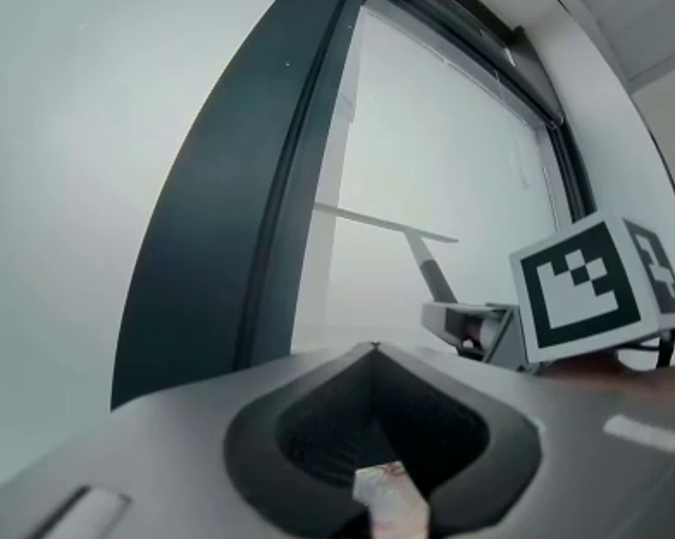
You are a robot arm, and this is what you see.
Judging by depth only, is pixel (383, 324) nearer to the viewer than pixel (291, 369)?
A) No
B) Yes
A) No
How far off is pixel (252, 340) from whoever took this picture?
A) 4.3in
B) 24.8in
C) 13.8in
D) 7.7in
D) 7.7in
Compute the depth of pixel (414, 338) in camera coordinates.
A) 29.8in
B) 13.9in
B) 13.9in
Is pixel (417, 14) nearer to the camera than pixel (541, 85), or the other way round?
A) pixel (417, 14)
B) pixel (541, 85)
A) pixel (417, 14)
